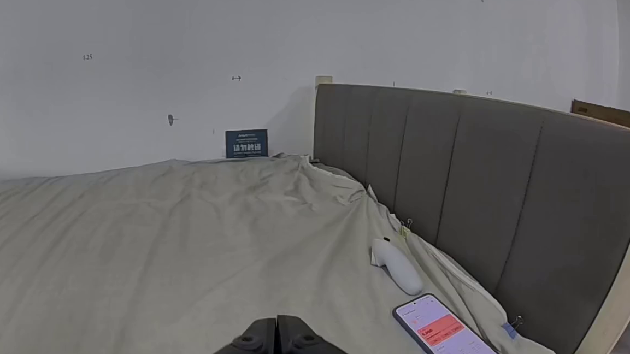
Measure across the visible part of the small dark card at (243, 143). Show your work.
Real span ~ 17.4 cm
Endpoints: (226, 144), (267, 143)
Span in pixels = sqrt((267 - 226)**2 + (144 - 143)**2) = 41 px
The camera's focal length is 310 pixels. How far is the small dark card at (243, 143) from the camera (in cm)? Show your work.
Depth = focal length * real span / span in pixels = 310 * 17.4 / 41 = 131.6 cm
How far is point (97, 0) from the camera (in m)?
0.940
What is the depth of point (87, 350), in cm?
32.6
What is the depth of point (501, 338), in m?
0.323
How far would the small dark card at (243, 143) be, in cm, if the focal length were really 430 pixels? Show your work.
Depth = focal length * real span / span in pixels = 430 * 17.4 / 41 = 182.5 cm
